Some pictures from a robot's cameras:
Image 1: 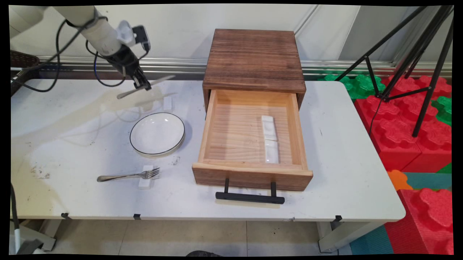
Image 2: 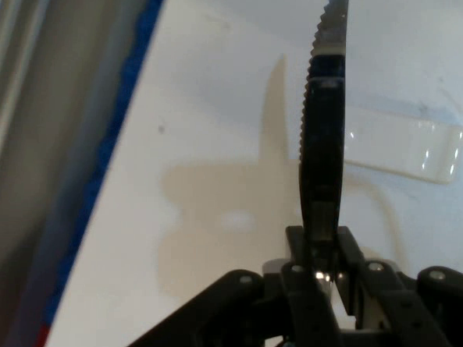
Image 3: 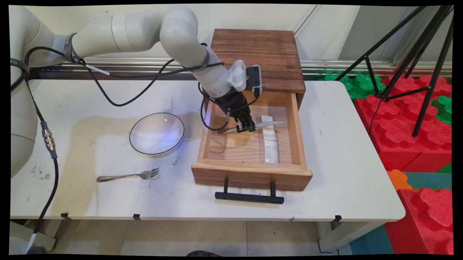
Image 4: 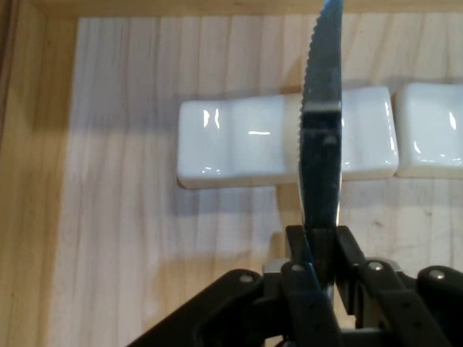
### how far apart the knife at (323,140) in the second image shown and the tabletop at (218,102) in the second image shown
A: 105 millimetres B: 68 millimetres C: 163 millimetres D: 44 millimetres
C

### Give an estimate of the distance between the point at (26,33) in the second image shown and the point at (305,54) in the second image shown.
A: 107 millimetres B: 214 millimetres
B

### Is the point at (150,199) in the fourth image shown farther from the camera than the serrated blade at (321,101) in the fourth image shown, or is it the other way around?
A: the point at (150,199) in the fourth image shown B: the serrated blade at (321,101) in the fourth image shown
A

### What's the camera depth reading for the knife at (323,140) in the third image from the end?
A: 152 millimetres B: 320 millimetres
A

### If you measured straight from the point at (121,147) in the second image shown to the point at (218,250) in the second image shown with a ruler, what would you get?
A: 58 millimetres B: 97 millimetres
B

